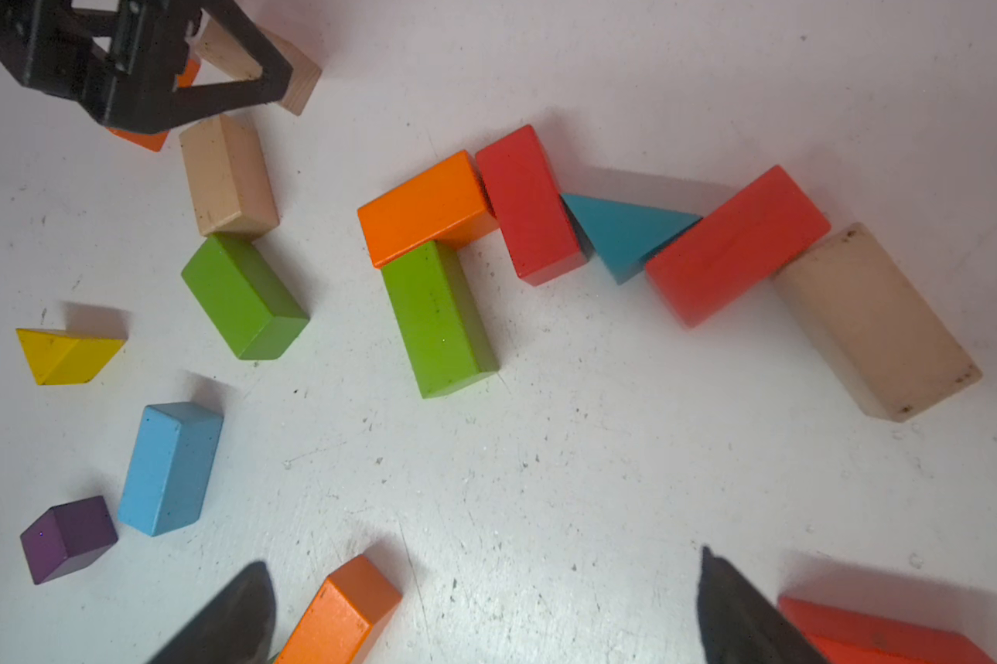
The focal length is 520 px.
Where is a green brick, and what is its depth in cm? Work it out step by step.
Position in the image: (451, 356)
Edges: (412, 251), (462, 387)
Size in the image = √((462 - 412)² + (387 - 251)²) = 145 px
True size ≈ 6.2 cm
Distance from the camera = focal length · true size / size in the image = 520 · 6.2 / 145 = 22.2 cm
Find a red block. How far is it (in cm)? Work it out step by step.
Position in the image: (766, 224)
Edges: (711, 214), (761, 280)
Size in the image = √((761 - 711)² + (280 - 214)²) = 83 px
True size ≈ 2.9 cm
Distance from the camera = focal length · true size / size in the image = 520 · 2.9 / 83 = 18.2 cm
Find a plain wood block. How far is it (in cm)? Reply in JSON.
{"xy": [874, 327], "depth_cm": 17.9}
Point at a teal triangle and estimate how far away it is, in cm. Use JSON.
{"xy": [626, 230], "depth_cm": 21.0}
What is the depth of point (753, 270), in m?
0.19
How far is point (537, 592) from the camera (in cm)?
23.3
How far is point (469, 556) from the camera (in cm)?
24.4
